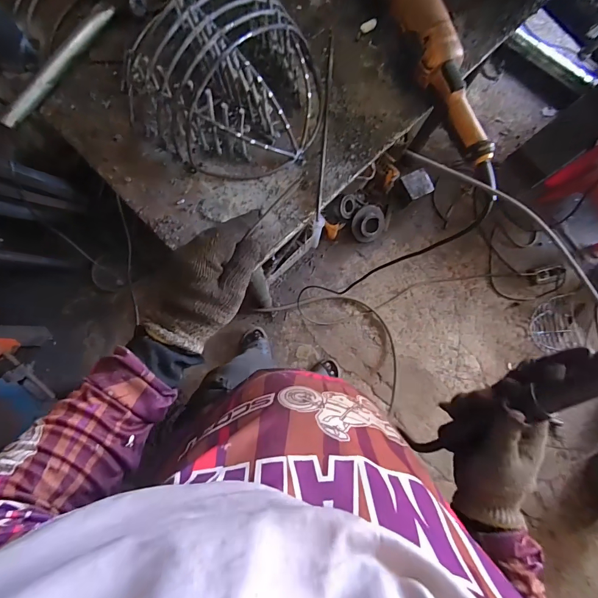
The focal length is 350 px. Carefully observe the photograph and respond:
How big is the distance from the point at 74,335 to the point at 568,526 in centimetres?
195.1

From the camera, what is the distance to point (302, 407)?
1.039ft

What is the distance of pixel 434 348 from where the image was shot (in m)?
1.34

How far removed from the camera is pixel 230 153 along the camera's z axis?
451 millimetres

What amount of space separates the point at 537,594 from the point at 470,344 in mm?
1115

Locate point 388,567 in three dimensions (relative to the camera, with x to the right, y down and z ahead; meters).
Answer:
(0.046, 0.136, 0.183)

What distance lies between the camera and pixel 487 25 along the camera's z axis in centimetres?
47.7

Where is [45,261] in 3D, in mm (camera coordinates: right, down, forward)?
(-880, -134, 1210)

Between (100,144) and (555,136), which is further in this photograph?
(555,136)

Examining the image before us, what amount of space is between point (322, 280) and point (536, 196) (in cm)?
94.3

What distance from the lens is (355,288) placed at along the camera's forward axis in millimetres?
1393

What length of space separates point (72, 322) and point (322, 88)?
1284mm

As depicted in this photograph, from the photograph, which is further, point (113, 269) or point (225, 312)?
point (113, 269)

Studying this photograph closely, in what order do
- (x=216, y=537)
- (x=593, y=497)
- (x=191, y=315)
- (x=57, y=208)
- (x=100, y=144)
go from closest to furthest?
(x=216, y=537)
(x=191, y=315)
(x=100, y=144)
(x=57, y=208)
(x=593, y=497)

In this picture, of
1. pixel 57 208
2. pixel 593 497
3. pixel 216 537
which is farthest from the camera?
pixel 593 497

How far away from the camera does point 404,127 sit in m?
0.47

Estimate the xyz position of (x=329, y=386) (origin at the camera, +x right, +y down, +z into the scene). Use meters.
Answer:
(0.032, 0.091, 0.367)

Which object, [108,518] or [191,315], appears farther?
[191,315]

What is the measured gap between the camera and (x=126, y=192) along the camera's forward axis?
1.437ft

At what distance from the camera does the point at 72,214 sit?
1243mm

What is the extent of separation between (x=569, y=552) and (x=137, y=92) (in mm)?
1866

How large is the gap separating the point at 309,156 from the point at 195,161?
0.15 metres

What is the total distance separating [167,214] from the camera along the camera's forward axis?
438 mm
